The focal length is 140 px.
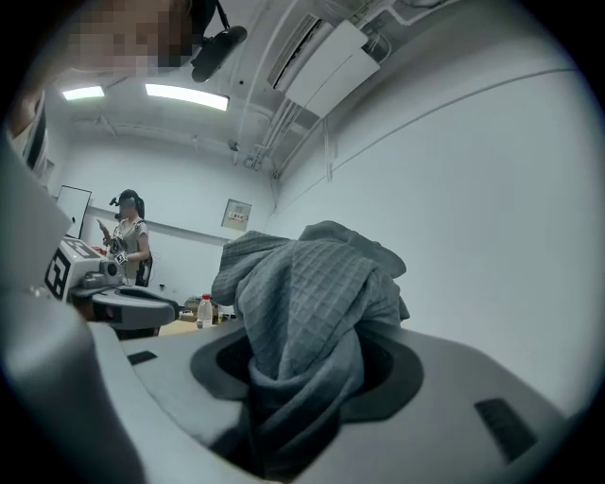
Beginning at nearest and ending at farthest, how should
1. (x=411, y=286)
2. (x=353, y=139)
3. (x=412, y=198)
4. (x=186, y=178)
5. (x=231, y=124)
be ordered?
(x=411, y=286) < (x=412, y=198) < (x=353, y=139) < (x=231, y=124) < (x=186, y=178)

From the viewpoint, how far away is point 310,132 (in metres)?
1.79

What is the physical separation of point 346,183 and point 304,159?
1.33m

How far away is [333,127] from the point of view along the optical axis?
1621mm

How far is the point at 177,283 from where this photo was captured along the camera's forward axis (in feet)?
6.67

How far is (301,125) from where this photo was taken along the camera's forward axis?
1.84m

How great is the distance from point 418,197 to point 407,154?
12.14 inches

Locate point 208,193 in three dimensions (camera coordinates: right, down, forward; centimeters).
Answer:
(-184.0, -95.7, 233.5)

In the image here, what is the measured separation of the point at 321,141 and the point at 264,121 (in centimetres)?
108.1

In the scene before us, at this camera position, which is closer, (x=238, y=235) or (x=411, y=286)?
(x=411, y=286)

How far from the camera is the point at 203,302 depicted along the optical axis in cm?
51.5

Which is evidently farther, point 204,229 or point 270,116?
point 204,229

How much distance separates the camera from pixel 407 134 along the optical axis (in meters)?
0.67

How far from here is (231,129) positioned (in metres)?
2.00

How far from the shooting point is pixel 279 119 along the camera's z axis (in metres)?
1.68

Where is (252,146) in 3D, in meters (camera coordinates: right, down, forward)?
(-1.008, -1.862, 2.359)

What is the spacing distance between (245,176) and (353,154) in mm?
2406

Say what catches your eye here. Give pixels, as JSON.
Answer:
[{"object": "cloth", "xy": [312, 302]}]
